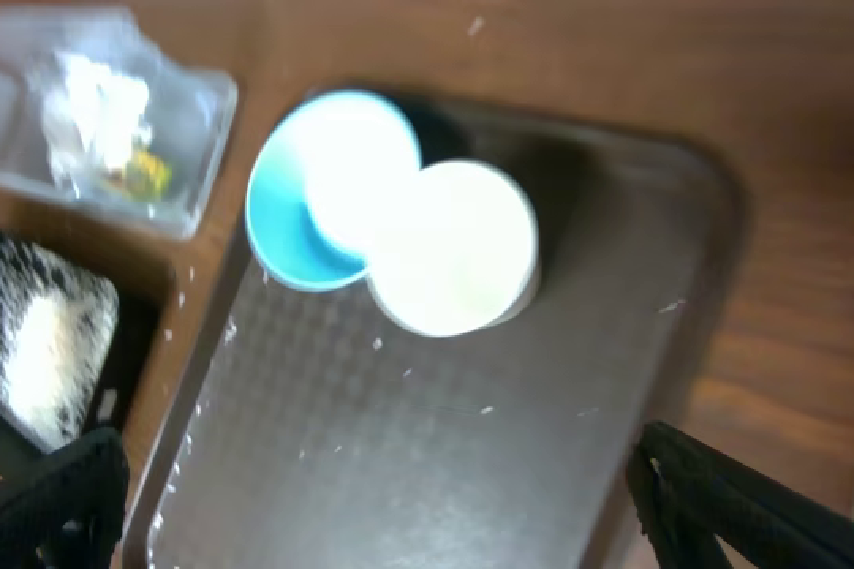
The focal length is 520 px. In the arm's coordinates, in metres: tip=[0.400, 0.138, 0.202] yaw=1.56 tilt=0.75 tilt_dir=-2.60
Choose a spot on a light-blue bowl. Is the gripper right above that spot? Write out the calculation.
Light-blue bowl: at (313, 267)
Where the gripper would land: (540, 413)
Error right in the picture ≈ -0.130 m
Error up in the picture ≈ 0.089 m
Picture right, in the arm's axes = (cos(yaw), sin(yaw)) = (cos(1.56), sin(1.56)) = (0.011, 1.000)
Picture up, in the arm's axes = (-sin(yaw), cos(yaw)) = (-1.000, 0.011)
Move = error right × picture right + error up × picture up = -0.130 × (0.011, 1.000) + 0.089 × (-1.000, 0.011) = (-0.090, -0.129) m
Target = tip + move = (0.400, 0.138) + (-0.090, -0.129) = (0.310, 0.009) m
Distance to move = √((-0.090)² + (-0.129)²) = 0.157 m
Lined up (within 0.02 m)? 0.157 ≥ 0.02, so no
